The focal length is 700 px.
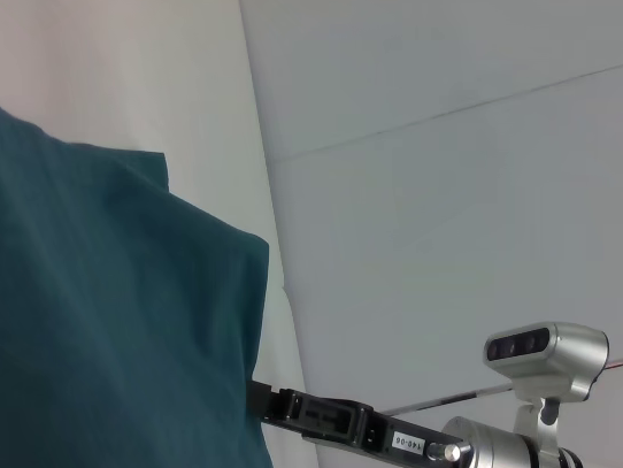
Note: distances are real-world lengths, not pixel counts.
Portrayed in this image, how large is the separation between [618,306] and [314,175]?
1.373ft

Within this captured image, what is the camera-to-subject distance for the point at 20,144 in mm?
322

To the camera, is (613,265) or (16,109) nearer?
(16,109)

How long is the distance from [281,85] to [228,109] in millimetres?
225

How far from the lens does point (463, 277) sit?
2.823 feet

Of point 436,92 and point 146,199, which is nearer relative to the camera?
point 146,199

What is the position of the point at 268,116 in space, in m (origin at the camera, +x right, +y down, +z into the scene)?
(-0.062, -0.170, 1.019)

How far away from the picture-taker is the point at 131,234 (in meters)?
0.413

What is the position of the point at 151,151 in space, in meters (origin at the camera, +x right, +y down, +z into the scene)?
(-0.116, -0.060, 0.511)

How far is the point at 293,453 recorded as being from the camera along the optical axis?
2.339 feet

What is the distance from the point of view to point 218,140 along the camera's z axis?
739mm

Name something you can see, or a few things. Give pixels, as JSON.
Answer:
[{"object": "shirt", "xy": [77, 335]}]

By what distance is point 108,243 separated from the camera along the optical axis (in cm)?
38.5

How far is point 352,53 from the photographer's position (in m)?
1.017

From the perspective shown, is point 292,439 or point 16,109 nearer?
point 16,109

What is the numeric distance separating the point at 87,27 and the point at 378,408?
1.825 ft

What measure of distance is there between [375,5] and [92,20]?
2.117ft

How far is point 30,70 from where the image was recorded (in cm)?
35.8
